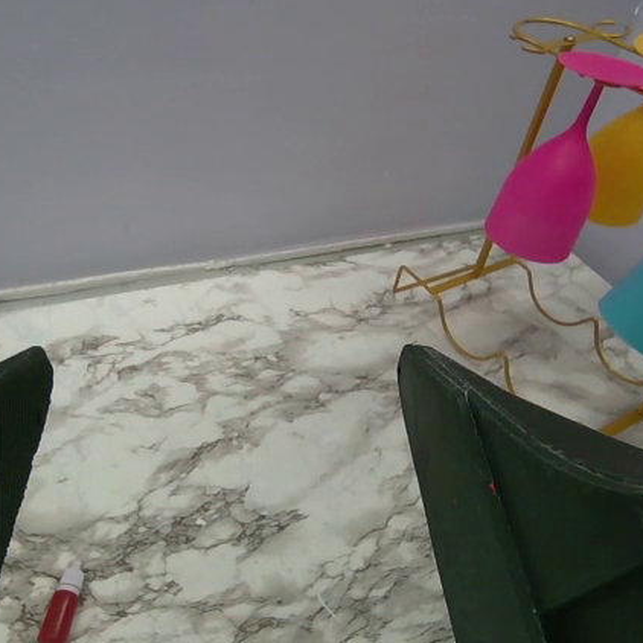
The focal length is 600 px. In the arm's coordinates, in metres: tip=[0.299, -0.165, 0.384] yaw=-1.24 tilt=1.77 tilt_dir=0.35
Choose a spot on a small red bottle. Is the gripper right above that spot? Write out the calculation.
Small red bottle: pixel (63, 605)
Going straight down, the gripper lands: below the image
Gap right in the image ≈ -0.092 m
Gap up in the image ≈ 0.086 m
Image right, in the arm's axes = (cos(yaw), sin(yaw)) = (cos(-1.24), sin(-1.24)) = (0.325, -0.946)
Image up, in the arm's axes = (-sin(yaw), cos(yaw)) = (0.946, 0.325)
Move = gap right × image right + gap up × image up = -0.092 × (0.325, -0.946) + 0.086 × (0.946, 0.325) = (0.051, 0.115) m
Goal = tip + move = (0.299, -0.165) + (0.051, 0.115) = (0.350, -0.050) m
Distance to move = √(0.051² + 0.115²) = 0.126 m
Lined up (within 0.02 m)? 0.126 ≥ 0.02, so no
